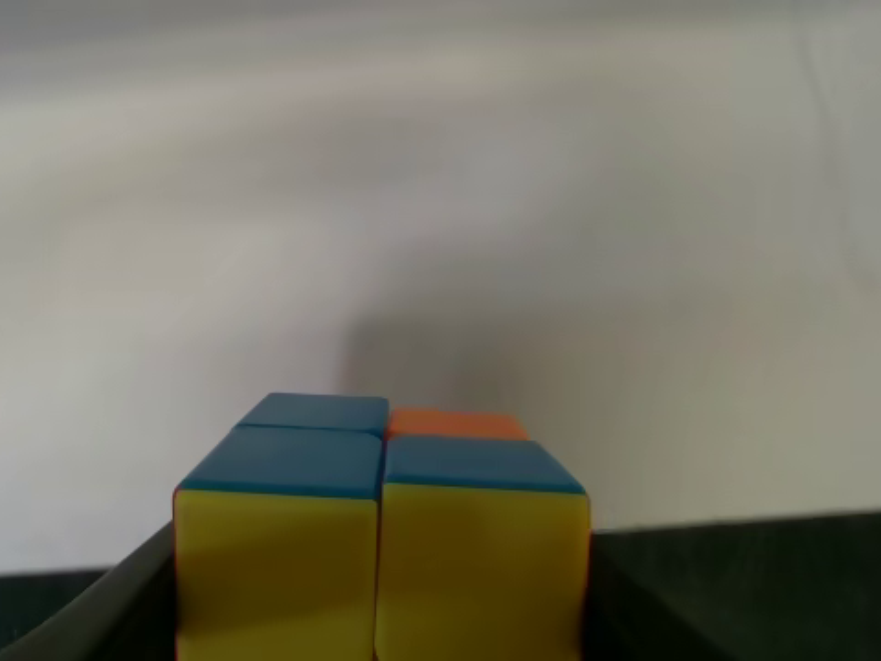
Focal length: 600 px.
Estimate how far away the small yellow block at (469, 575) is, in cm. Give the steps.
Actual span ≈ 2.6 cm
Endpoints: (380, 571), (584, 582)
Apparent span = √((584 - 380)² + (582 - 571)²) = 204 px
Depth = focal length · actual span / apparent span = 600 · 2.6 / 204 = 7.6 cm
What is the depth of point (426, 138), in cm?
17.4
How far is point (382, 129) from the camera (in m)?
0.176
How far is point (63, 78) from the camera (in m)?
0.187
